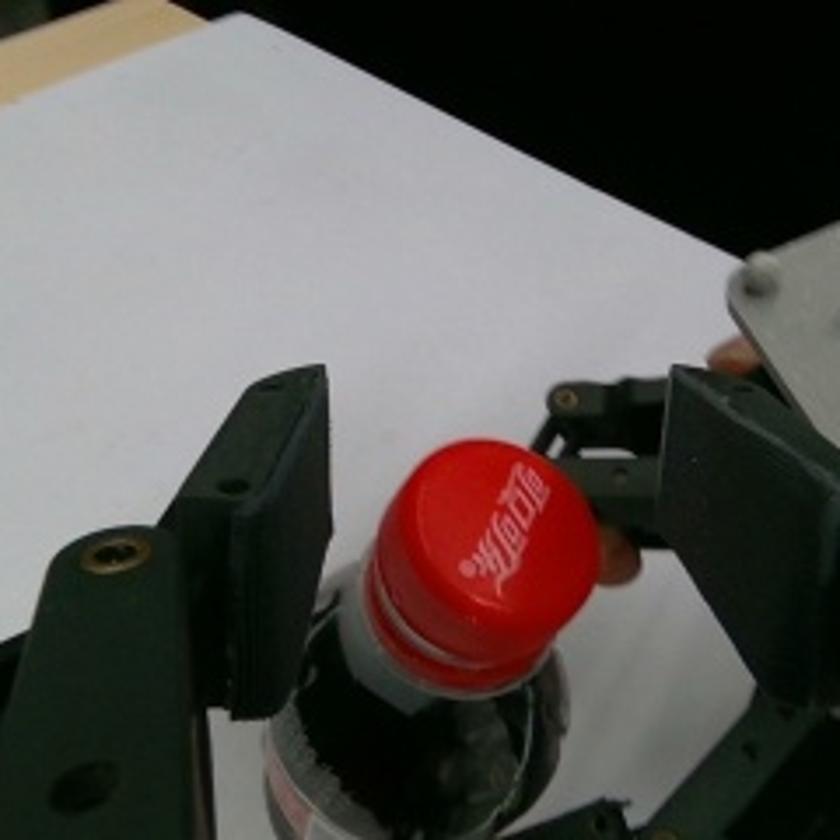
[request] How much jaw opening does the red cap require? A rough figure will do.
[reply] 3cm
